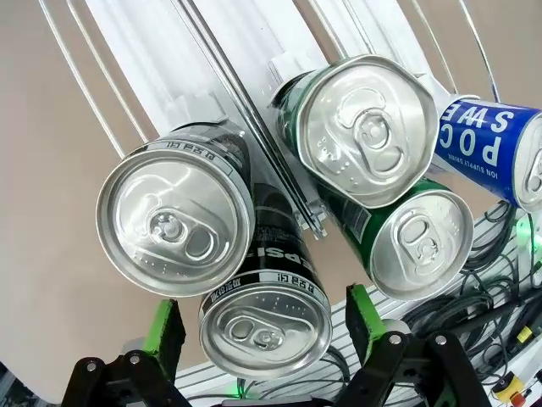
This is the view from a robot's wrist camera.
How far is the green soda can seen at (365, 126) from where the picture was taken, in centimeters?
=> 9.4cm
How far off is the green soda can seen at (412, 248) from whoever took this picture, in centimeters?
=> 11.1cm
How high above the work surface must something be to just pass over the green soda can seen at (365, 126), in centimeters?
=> 13.7cm
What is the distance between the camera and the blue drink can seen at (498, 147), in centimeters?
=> 11.4cm
